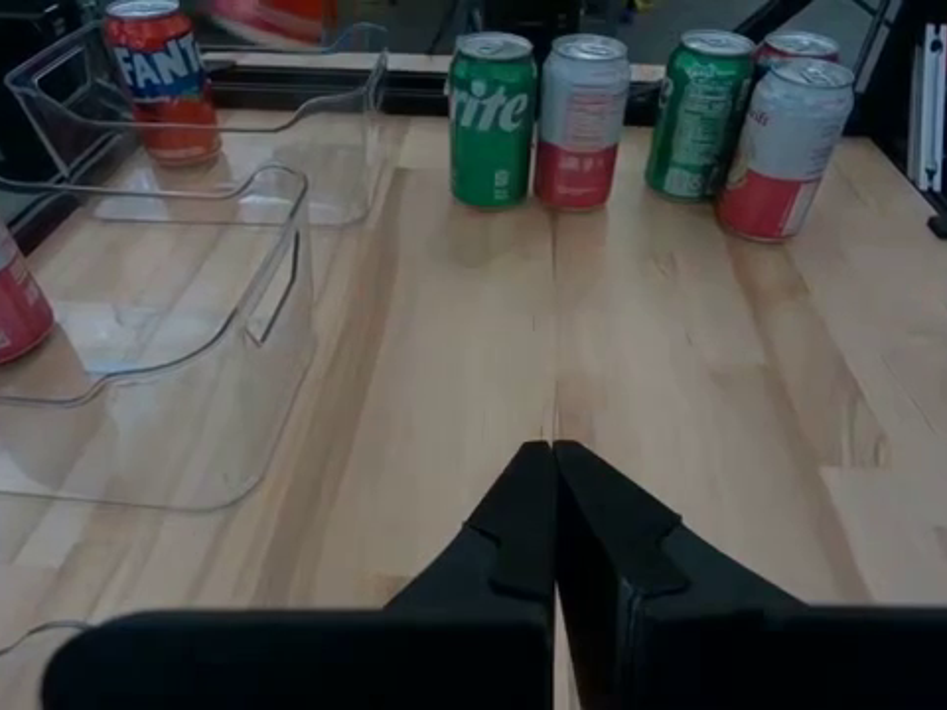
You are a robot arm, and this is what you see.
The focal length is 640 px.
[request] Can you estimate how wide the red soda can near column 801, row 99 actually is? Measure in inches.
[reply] about 2.5 in
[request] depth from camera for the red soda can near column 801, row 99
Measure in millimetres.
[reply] about 430 mm
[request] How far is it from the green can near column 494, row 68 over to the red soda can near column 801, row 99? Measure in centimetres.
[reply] about 21.1 cm
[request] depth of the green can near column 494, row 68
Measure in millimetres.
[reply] about 449 mm
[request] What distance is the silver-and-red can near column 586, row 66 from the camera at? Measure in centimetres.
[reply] about 44.6 cm
